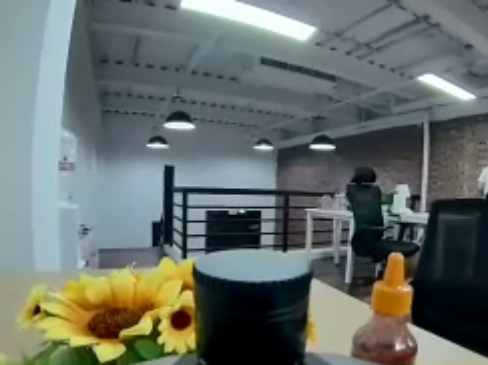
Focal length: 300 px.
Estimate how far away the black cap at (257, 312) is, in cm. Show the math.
True size ~ 3.5 cm
Edge pixels: (197, 312), (308, 312)
Size in the image = 308 - 197 = 111 px
Distance = focal length * true size / size in the image = 300 * 3.5 / 111 = 9.5 cm
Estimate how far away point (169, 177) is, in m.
4.113
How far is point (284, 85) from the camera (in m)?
4.535
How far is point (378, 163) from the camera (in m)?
5.461
